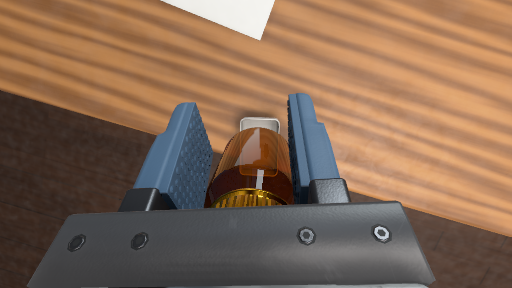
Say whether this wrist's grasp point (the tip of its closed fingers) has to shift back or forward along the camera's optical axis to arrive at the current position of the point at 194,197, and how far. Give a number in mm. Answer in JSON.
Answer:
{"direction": "back", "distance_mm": 23}

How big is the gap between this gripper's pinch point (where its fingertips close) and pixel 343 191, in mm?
69

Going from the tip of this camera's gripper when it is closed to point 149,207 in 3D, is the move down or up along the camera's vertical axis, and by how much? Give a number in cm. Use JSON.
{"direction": "down", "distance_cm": 2.9}

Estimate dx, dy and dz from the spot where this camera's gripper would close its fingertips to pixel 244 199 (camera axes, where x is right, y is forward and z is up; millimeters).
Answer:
(0, -26, -33)

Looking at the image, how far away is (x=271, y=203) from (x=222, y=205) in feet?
0.069

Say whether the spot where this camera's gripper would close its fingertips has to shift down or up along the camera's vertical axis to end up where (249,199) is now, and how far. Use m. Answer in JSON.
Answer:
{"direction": "down", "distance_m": 0.033}

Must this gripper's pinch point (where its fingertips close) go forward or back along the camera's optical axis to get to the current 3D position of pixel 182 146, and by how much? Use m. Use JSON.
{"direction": "back", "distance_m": 0.032}

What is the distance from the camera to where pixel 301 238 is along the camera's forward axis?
0.060 meters

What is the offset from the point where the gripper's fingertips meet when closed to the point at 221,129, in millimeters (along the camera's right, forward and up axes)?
(-70, 407, 22)

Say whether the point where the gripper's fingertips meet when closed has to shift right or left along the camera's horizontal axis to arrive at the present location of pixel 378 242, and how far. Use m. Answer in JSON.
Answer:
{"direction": "right", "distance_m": 0.034}

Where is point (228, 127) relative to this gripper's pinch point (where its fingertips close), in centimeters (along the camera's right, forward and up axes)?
(-5.5, 40.5, 2.7)

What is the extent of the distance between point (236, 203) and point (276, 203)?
0.060 feet

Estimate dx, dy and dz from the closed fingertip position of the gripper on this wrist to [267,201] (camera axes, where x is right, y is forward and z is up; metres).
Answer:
(0.010, -0.024, -0.034)

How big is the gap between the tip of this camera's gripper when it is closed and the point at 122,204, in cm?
7.0

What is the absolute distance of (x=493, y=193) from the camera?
0.522 metres

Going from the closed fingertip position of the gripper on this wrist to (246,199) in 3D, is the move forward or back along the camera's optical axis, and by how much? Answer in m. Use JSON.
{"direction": "back", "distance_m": 0.027}

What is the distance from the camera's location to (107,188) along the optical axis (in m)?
1.414

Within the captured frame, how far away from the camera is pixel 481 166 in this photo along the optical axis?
1.682 feet

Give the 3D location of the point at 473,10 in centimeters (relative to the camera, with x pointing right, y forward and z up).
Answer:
(40.4, 45.7, 24.8)
